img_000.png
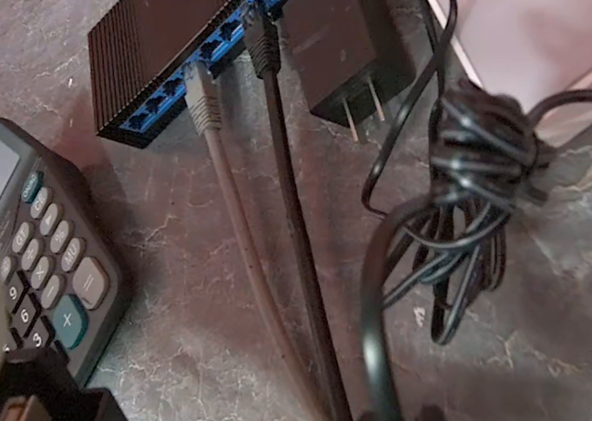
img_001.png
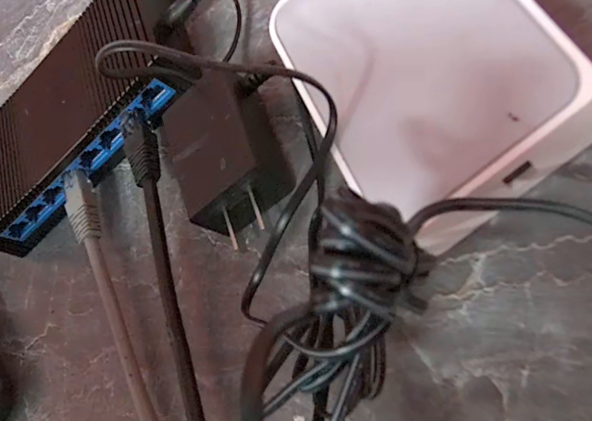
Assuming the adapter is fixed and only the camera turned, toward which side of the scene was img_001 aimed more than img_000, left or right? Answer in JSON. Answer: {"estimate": "right"}
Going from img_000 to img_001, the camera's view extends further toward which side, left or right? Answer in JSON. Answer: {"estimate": "right"}
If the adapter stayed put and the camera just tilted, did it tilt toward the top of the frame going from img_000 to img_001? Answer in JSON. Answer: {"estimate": "yes"}
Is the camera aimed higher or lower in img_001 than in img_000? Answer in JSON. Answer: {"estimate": "higher"}
